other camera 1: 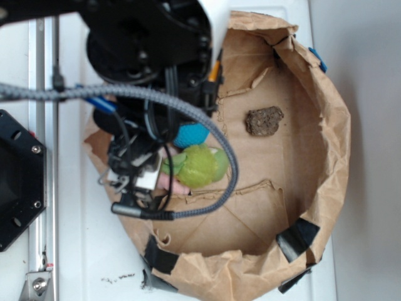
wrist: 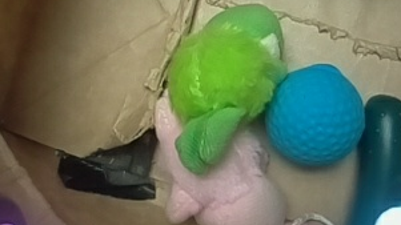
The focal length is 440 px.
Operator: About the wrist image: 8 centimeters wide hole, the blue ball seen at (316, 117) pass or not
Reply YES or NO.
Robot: YES
